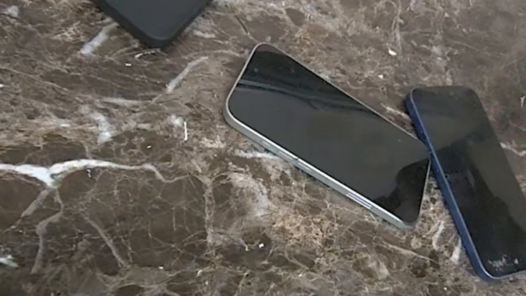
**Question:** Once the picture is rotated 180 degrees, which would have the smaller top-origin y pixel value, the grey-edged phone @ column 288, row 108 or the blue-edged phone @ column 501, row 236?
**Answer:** The blue-edged phone

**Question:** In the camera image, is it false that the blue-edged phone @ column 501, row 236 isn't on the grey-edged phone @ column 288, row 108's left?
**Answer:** No

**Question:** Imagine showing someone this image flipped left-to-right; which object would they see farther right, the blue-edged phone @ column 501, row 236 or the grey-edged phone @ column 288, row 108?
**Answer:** The grey-edged phone

